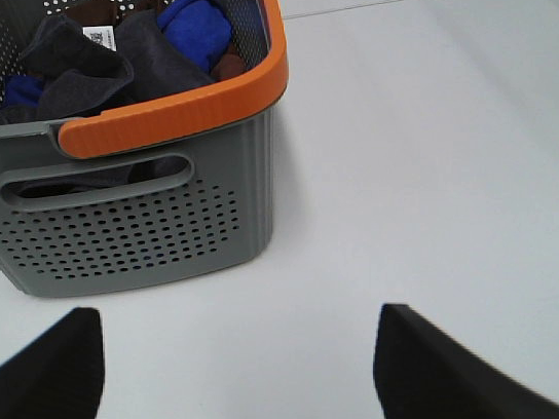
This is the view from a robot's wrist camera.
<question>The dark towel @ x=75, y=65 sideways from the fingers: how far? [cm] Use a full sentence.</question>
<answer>Compared with the fingertips, the dark towel sits off to the side by 13.4 centimeters to the left.</answer>
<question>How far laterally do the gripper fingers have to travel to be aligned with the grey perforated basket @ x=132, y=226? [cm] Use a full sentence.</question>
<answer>For the fingers to line up with the grey perforated basket, the hand should shift 7.1 centimeters to the left.</answer>
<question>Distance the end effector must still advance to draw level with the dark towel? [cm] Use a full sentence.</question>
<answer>The approach-axis offset between the TCP and the dark towel is 35.5 centimeters.</answer>
